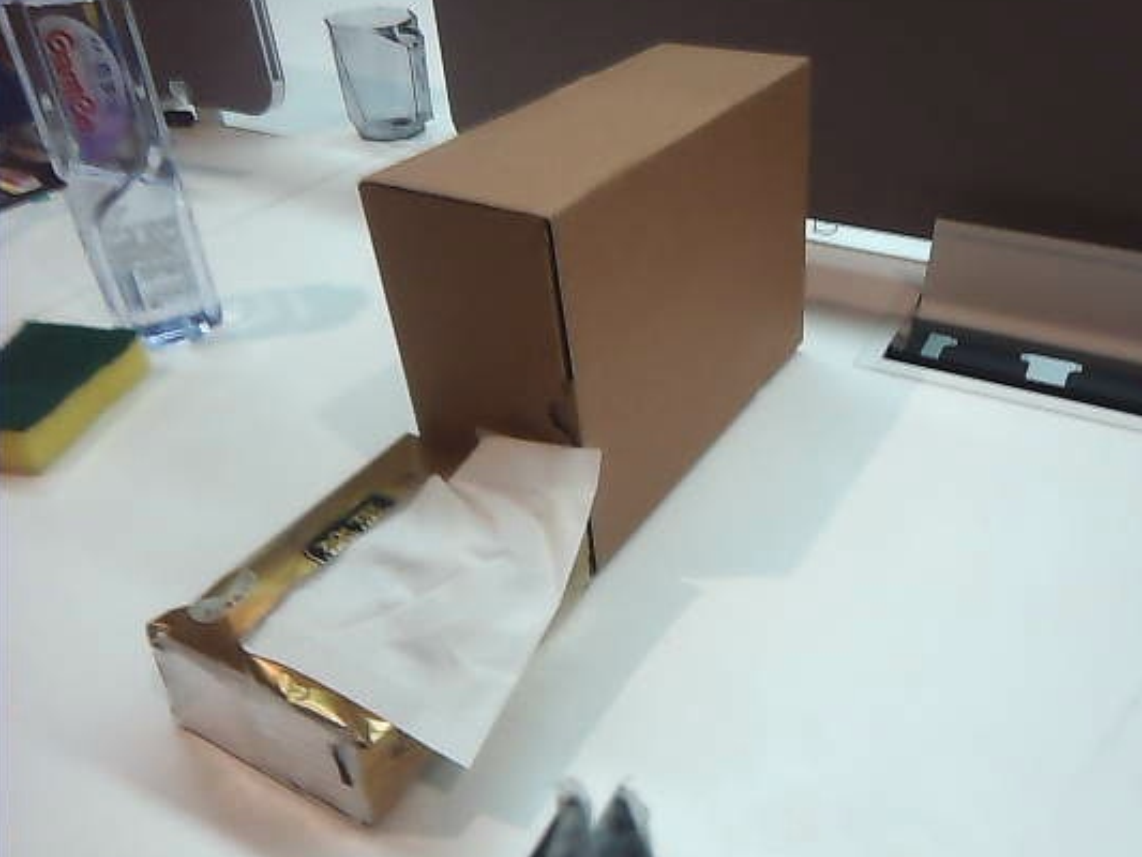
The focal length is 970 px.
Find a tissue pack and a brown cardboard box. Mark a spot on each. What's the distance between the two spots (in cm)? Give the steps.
Tissue pack: pixel (268, 714), depth: about 32.8 cm
Brown cardboard box: pixel (592, 258), depth: about 37.0 cm
Offset across the image: about 19.1 cm
Depth offset = 37.0 - 32.8 = 4.2 cm
Total distance = sqrt(offset across the image^2 + depth offset^2) = sqrt(19.1^2 + 4.2^2) = 19.6 cm
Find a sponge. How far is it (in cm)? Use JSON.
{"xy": [61, 371], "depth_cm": 53.3}
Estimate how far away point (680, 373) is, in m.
0.458
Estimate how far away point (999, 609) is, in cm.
42.3
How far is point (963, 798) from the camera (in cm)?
34.8
